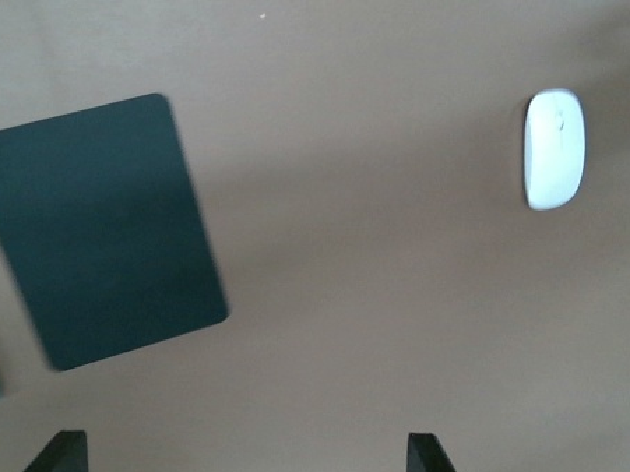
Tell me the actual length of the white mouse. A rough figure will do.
Approximately 4 inches.
